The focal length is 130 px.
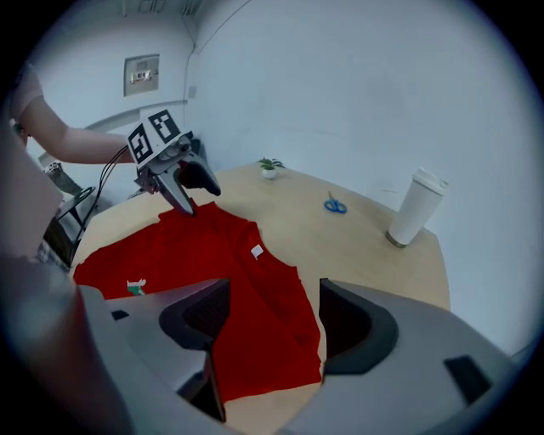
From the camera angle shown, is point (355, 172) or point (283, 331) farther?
point (355, 172)

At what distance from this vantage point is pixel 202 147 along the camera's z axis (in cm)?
149.2

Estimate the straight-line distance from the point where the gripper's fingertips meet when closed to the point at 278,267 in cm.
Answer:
10.3

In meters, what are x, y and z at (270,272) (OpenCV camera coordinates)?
(-0.004, 0.088, 0.196)

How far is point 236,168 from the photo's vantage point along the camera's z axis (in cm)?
66.7

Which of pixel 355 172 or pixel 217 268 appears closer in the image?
pixel 217 268

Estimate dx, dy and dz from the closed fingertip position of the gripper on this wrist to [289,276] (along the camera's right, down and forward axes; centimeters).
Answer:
(3.2, 3.7, 7.7)

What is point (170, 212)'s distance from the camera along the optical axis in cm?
30.4

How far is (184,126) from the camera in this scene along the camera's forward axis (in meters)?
1.379

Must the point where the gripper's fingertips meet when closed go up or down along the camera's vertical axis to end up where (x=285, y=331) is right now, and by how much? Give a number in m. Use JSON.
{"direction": "down", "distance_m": 0.086}

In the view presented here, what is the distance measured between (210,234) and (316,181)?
1.613ft

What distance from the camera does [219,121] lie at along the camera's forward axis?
1.003 m

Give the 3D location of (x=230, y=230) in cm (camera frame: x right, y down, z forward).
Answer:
(-8.8, 2.8, 25.9)

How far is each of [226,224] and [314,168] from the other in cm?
51.2

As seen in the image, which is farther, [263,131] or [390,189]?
[263,131]

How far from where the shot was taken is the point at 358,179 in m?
0.467

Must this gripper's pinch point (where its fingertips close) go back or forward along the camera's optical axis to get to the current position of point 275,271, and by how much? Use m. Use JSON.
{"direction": "forward", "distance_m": 0.090}

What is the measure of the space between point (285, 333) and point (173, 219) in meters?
0.340

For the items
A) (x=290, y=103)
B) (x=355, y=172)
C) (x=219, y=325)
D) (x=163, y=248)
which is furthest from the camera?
(x=290, y=103)

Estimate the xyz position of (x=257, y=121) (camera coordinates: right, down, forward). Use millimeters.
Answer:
(-102, -617, 710)

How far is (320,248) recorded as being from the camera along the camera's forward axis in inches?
9.95

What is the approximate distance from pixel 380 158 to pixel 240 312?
1.982 ft

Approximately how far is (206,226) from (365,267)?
34.7 centimetres

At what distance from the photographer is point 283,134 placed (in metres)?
0.630

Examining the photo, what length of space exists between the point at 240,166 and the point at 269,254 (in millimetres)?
620

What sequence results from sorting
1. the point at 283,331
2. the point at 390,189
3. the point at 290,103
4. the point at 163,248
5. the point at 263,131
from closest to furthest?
the point at 283,331
the point at 163,248
the point at 390,189
the point at 290,103
the point at 263,131

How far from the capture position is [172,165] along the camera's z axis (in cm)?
18.5
